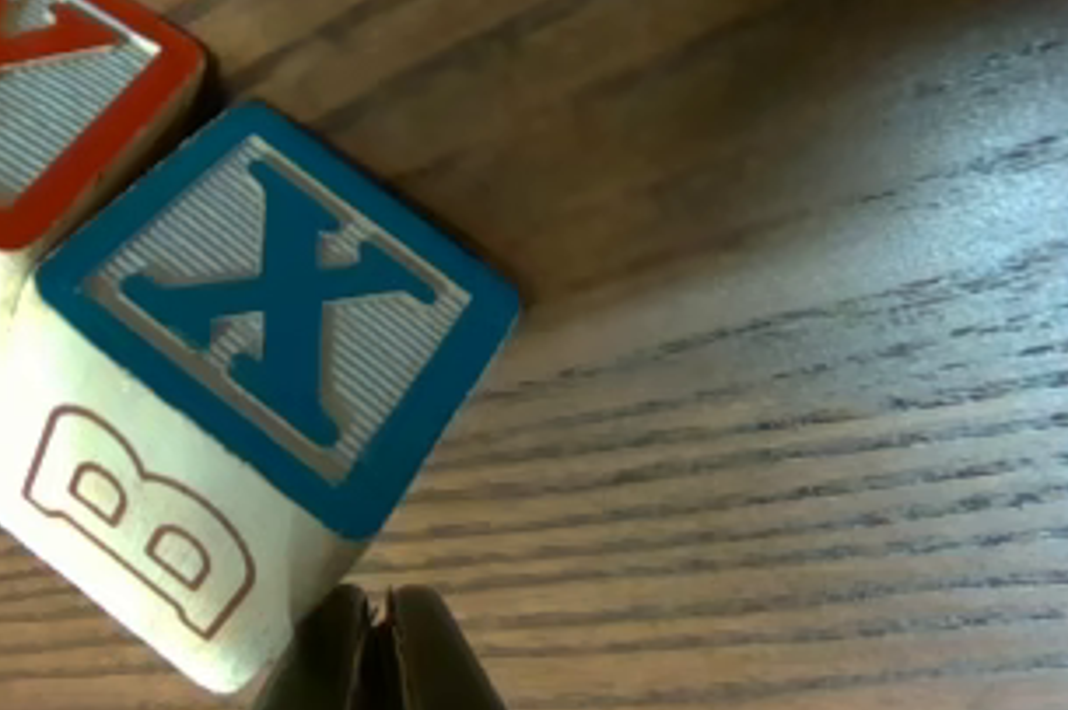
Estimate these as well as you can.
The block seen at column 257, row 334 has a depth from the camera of 8.6 cm.
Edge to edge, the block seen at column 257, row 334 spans 3.1 cm.
